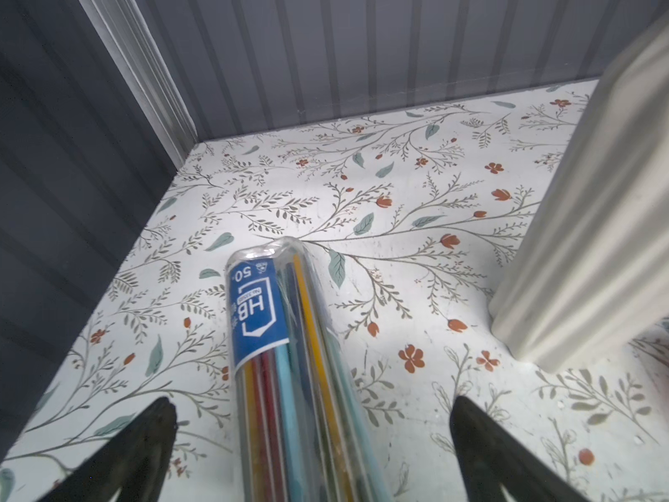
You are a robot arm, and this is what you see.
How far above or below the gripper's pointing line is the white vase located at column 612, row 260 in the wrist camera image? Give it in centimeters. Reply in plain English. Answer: Roughly 3.8 centimeters up.
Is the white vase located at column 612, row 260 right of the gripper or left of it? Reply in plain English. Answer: The answer is right.
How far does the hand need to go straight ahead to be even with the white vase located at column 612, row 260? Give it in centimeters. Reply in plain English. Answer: That'd be 3.0 centimeters.
